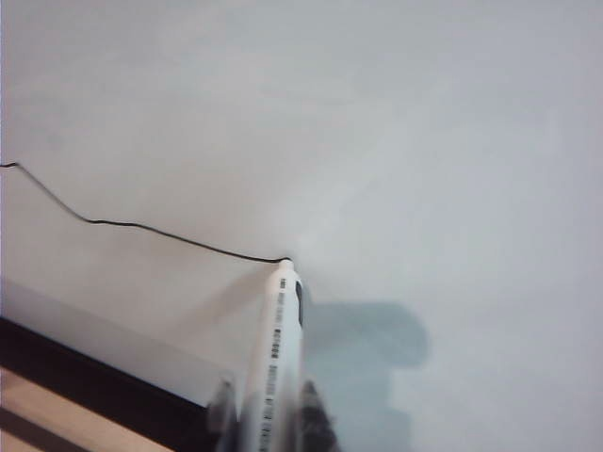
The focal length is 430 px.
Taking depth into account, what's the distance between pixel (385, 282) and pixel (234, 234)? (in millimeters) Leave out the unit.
75
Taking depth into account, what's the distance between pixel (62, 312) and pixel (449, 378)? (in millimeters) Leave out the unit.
279
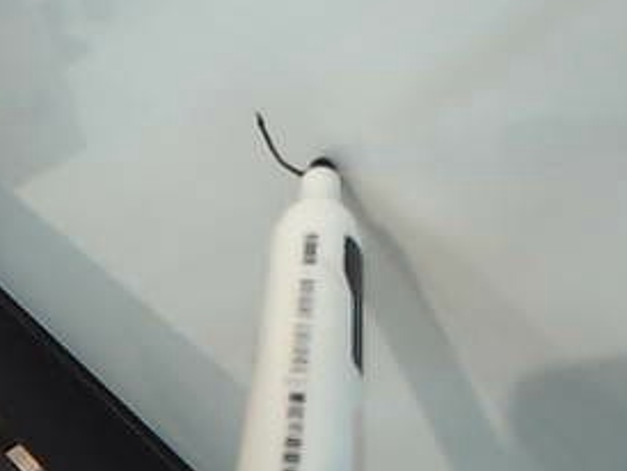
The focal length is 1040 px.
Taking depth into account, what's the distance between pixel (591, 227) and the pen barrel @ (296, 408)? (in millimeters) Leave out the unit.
61
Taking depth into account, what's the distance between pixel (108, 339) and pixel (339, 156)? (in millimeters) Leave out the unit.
209
